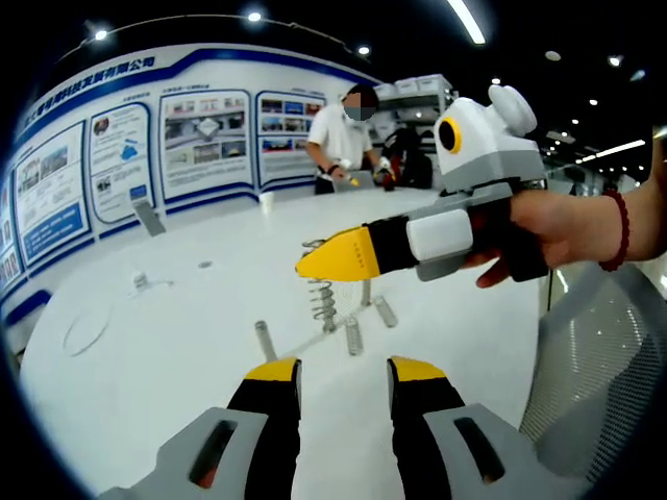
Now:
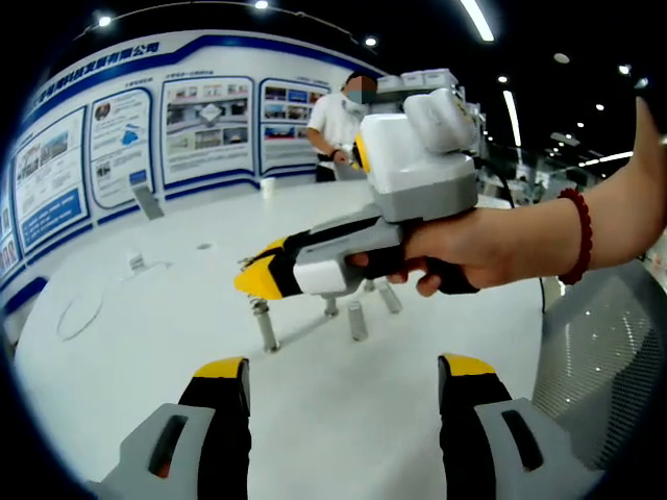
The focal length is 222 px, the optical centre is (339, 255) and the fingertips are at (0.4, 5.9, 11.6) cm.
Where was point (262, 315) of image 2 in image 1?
[261, 333]
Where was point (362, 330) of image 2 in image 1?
[359, 345]
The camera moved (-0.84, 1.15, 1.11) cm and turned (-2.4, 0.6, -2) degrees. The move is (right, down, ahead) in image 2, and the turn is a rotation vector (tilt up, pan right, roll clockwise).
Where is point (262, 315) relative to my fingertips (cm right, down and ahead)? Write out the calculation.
In image 1: (261, 333)
Lens distortion: small
Without the rotation = (261, 333) rotated by (2.4, -0.6, 2) degrees = (257, 320)
Shift in x = 257 - 262 = -5 px, too small to triangulate
Estimated depth ≈ 18.0 cm
Right of the camera ≈ -6.7 cm
Down from the camera ≈ 5.2 cm
Offset = (right, down, depth) - fingertips = (-6.7, 5.2, 18.0) - (0.4, 5.9, 11.6) = (-7.1, -0.7, 6.4) cm
Between the fingers? no
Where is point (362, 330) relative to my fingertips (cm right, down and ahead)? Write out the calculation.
In image 1: (359, 345)
Lens distortion: small
Without the rotation = (359, 345) rotated by (2.4, -0.6, 2) degrees = (353, 335)
Shift in x = 353 - 362 = -9 px, too small to triangulate
Estimated depth ≈ 22.5 cm
Right of the camera ≈ 2.5 cm
Down from the camera ≈ 8.0 cm
Offset = (right, down, depth) - fingertips = (2.5, 8.0, 22.5) - (0.4, 5.9, 11.6) = (2.1, 2.1, 10.9) cm
Between the fingers? no
